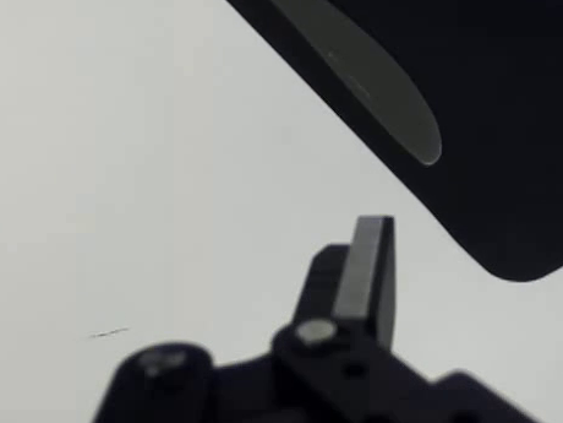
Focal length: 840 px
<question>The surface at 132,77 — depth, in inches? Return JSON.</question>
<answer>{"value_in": 12.8}</answer>
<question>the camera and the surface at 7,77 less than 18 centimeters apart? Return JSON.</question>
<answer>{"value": false}</answer>
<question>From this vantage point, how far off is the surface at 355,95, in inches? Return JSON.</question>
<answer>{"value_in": 12.0}</answer>
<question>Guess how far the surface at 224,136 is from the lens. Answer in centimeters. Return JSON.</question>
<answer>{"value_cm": 33.2}</answer>
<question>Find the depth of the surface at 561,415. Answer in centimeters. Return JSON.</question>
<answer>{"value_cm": 37.8}</answer>
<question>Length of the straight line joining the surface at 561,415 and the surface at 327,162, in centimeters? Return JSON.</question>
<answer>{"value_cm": 16.6}</answer>
